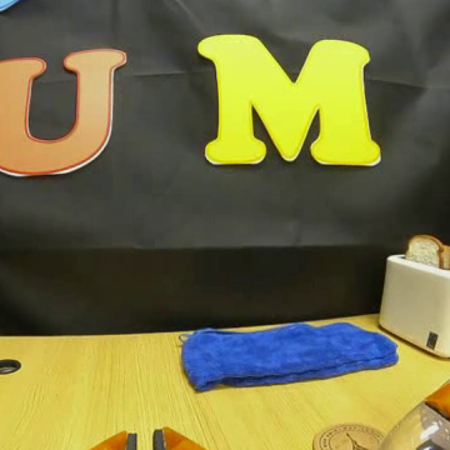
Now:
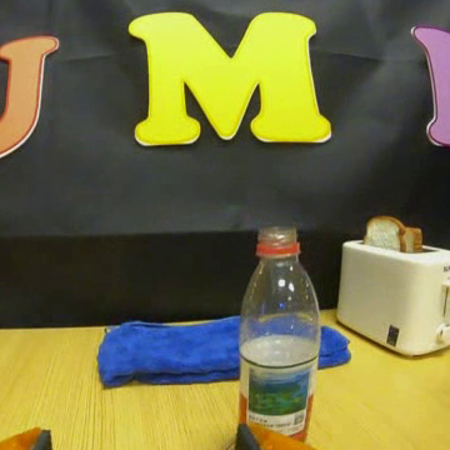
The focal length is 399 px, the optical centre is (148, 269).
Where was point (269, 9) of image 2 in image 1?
[327, 36]
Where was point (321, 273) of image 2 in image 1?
[365, 284]
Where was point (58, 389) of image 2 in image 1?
[152, 395]
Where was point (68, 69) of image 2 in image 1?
[136, 84]
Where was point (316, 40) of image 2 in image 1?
[369, 68]
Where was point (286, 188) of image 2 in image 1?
[339, 206]
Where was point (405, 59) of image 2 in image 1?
[445, 87]
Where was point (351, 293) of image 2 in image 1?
[394, 302]
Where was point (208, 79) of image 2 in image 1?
[273, 102]
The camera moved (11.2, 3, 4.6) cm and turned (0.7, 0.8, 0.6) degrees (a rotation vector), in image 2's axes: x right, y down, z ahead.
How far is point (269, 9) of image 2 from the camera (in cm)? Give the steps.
Match in image 1: (327, 36)
Lens distortion: too large to triangulate
Depth ~ 57.6 cm
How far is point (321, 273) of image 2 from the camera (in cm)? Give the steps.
Match in image 1: (365, 284)
Lens distortion: too large to triangulate
Depth ~ 66.1 cm
